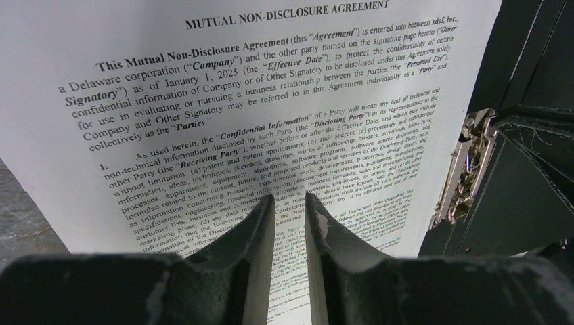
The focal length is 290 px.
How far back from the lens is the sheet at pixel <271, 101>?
~12.1 centimetres

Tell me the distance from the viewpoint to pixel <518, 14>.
~14.8 centimetres

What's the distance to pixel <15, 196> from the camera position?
~10.3 centimetres

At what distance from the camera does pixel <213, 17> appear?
~9.6 centimetres

